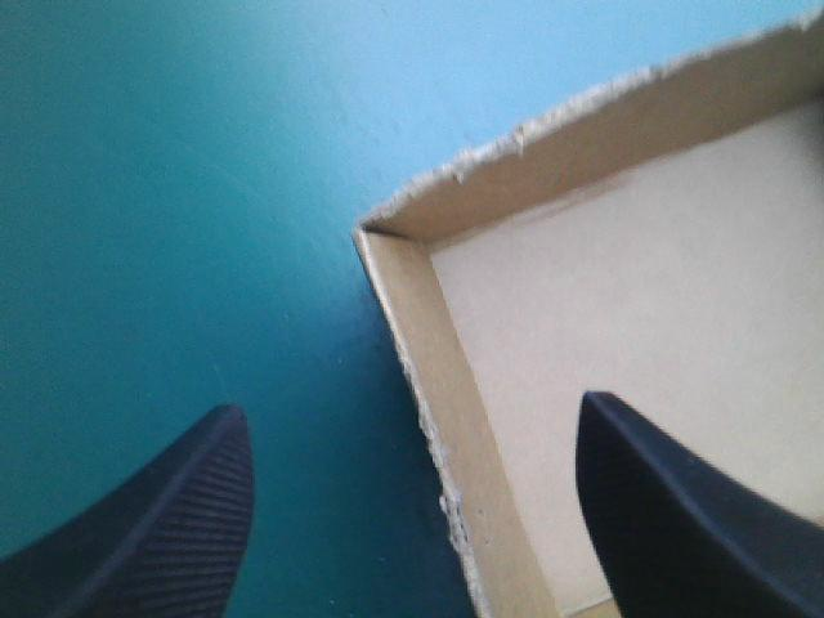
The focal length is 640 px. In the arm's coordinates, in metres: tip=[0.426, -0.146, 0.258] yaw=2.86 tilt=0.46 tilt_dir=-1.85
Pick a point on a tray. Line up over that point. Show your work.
Tray: pixel (643, 282)
Spot straight below the gripper: (414, 406)
Error right in the image ~ 0.109 m
Error up in the image ~ 0.044 m
Image right, in the arm's axes = (cos(yaw), sin(yaw)) = (cos(2.86), sin(2.86)) = (-0.961, 0.278)
Image up, in the arm's axes = (-sin(yaw), cos(yaw)) = (-0.278, -0.961)
Move = error right * image right + error up * image up = 0.109 * (-0.961, 0.278) + 0.044 * (-0.278, -0.961) = (-0.117, -0.012) m
Target = tip + move = (0.426, -0.146) + (-0.117, -0.012) = (0.309, -0.158) m
Length of the move = sqrt((-0.117)**2 + (-0.012)**2) = 0.118 m
Lined up already (within 0.02 m)? 0.118 >= 0.02, so no
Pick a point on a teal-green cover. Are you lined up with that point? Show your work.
Teal-green cover: pixel (153, 193)
Spot straight below the gripper: (414, 406)
Error right in the image ~ -0.121 m
Error up in the image ~ 0.094 m
Image right, in the arm's axes = (cos(yaw), sin(yaw)) = (cos(2.86), sin(2.86)) = (-0.961, 0.278)
Image up, in the arm's axes = (-sin(yaw), cos(yaw)) = (-0.278, -0.961)
Move = error right * image right + error up * image up = -0.121 * (-0.961, 0.278) + 0.094 * (-0.278, -0.961) = (0.090, -0.124) m
Target = tip + move = (0.426, -0.146) + (0.090, -0.124) = (0.516, -0.270) m
Length of the move = sqrt(0.090**2 + (-0.124)**2) = 0.153 m
Lined up (within 0.02 m)? 0.153 >= 0.02, so no
